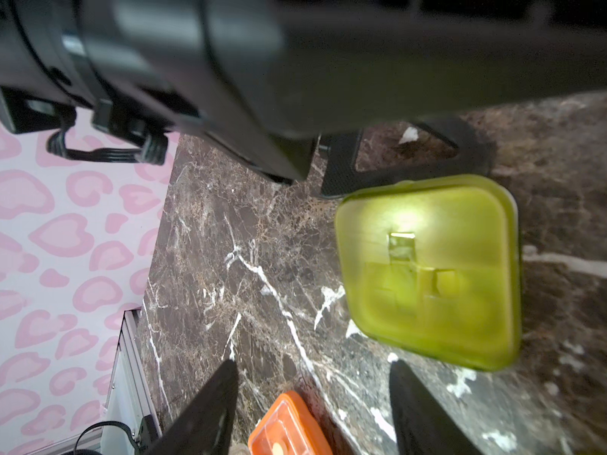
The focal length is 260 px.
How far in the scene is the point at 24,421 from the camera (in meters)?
0.484

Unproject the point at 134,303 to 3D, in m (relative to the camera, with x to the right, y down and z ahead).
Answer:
(-0.347, 0.147, 0.534)

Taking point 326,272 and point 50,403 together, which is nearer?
point 326,272

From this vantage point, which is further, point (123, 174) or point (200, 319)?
point (123, 174)

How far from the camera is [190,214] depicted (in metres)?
0.345

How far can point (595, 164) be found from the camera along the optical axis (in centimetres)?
9.1

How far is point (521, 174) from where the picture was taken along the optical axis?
0.349ft

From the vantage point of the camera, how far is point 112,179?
43.6 centimetres

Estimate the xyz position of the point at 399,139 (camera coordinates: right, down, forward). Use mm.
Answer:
(56, -48, 146)

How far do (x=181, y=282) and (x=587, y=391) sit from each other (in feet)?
1.213

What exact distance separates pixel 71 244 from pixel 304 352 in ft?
1.524

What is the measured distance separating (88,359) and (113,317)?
0.091 meters

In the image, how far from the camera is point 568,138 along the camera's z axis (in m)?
0.097

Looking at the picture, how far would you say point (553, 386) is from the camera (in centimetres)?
9.4

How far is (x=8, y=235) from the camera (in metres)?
0.385

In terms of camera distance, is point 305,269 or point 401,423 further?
point 305,269

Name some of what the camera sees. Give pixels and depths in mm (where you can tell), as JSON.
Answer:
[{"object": "orange plastic pillbox", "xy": [288, 427], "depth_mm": 171}, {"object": "translucent yellow-green lid", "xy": [431, 272]}]

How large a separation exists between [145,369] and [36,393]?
0.828 feet
